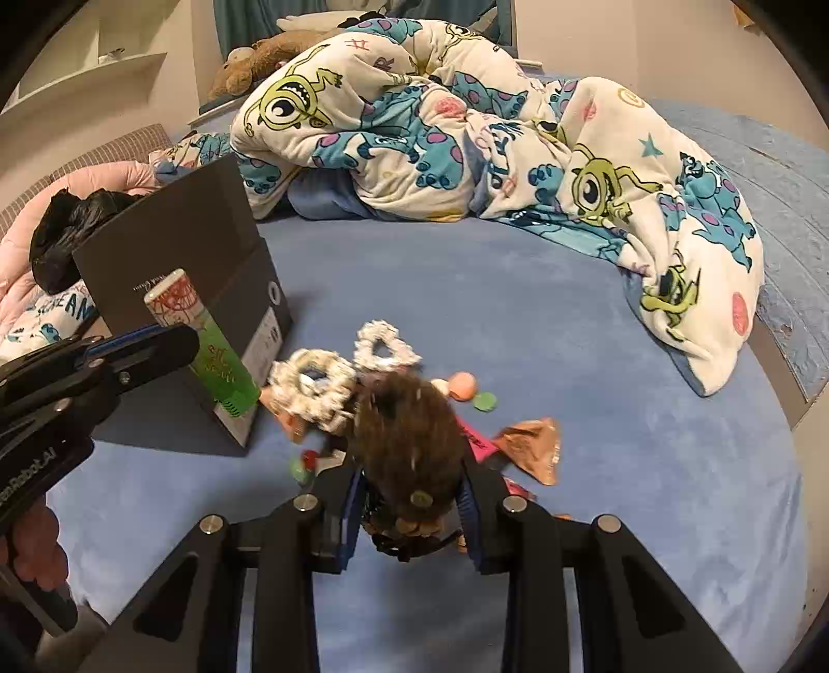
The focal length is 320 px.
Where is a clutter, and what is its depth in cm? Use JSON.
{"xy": [531, 444], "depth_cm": 20.3}
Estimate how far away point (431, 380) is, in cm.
29.4
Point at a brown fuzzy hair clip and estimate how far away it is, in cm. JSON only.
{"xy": [413, 444], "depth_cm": 9.1}
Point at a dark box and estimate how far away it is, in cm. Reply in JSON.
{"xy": [197, 225], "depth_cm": 25.3}
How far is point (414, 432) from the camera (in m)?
0.09
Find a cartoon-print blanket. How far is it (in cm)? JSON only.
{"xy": [441, 132], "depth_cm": 52.3}
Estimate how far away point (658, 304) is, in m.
0.28
